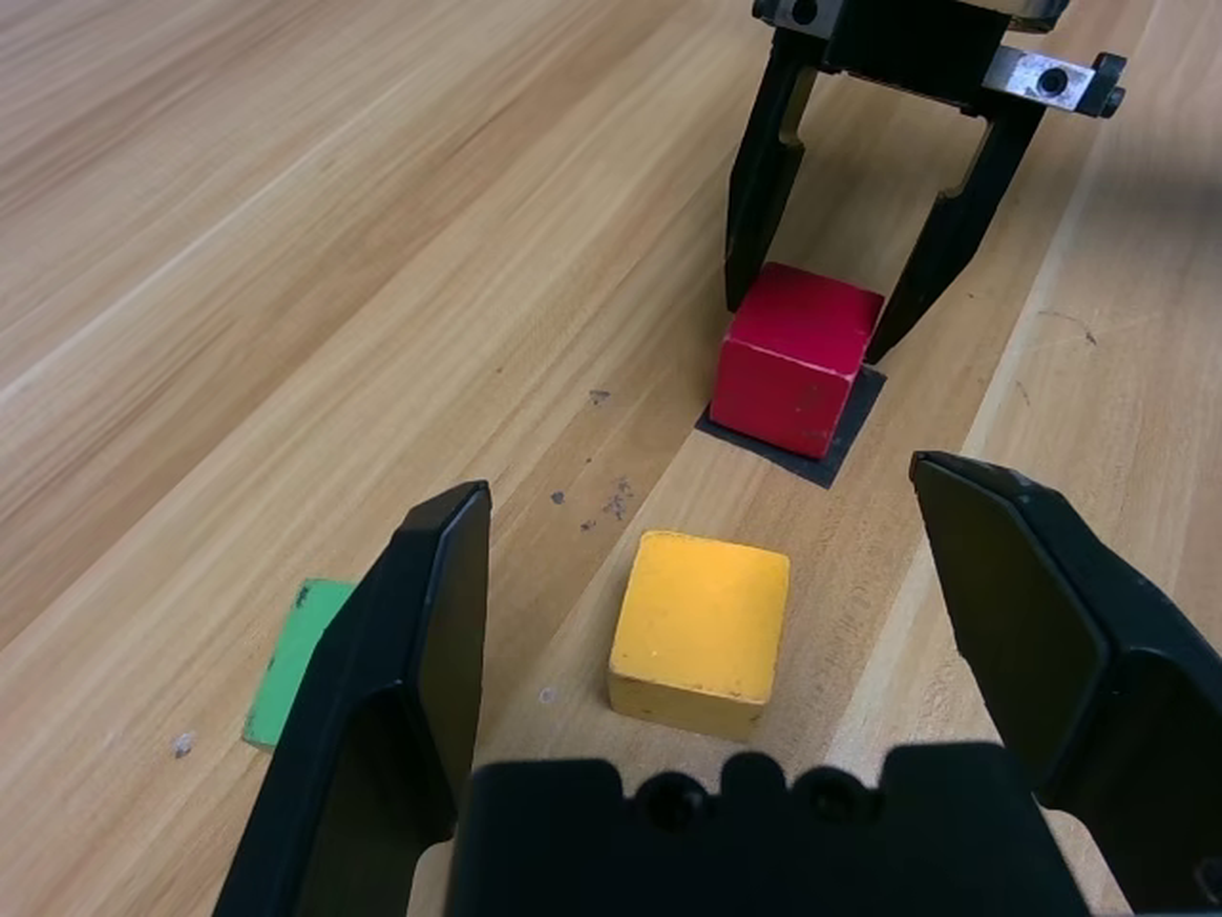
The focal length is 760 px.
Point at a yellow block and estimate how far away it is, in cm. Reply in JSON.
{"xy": [701, 633], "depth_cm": 17.9}
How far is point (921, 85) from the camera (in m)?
0.184
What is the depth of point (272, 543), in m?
0.237
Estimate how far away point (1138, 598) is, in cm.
7.9
